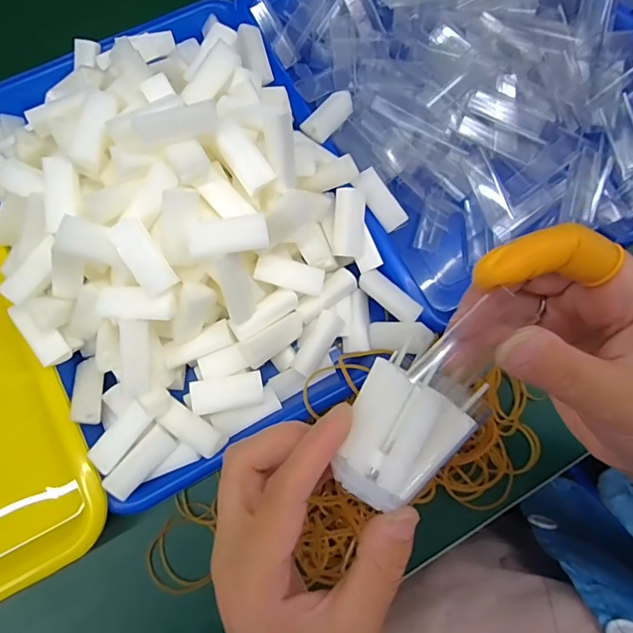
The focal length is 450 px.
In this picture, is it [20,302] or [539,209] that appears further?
[539,209]

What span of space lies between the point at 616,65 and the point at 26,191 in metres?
0.42

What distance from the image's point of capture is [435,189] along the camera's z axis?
0.34 metres

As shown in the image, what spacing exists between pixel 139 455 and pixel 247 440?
0.12 metres

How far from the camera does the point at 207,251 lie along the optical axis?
0.827 ft

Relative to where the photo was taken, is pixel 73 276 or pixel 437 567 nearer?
pixel 73 276

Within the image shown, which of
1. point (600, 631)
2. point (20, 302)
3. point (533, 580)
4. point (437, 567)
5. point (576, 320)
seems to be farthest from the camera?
point (437, 567)

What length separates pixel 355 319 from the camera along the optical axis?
12.81 inches

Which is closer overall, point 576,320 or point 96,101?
point 576,320

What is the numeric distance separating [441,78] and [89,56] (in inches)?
10.57

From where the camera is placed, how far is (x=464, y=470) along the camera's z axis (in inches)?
12.86

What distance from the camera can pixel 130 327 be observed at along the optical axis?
0.26 metres

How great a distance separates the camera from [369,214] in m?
0.32

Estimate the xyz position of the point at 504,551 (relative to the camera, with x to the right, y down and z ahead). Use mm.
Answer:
(141, 176, 367)

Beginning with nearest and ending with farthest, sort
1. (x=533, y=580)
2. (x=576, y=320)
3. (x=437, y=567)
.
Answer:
(x=576, y=320) < (x=533, y=580) < (x=437, y=567)

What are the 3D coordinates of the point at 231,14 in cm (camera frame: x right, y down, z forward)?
(-7.1, -25.1, 35.4)

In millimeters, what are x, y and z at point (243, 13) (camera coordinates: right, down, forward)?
(-60, -249, 351)

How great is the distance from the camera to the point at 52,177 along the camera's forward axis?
0.850 ft

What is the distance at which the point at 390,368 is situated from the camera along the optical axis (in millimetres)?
205

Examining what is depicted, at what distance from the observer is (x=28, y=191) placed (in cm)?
26.7

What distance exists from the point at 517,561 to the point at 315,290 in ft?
0.80

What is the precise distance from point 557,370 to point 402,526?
86 mm

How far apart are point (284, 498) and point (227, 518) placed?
0.04m
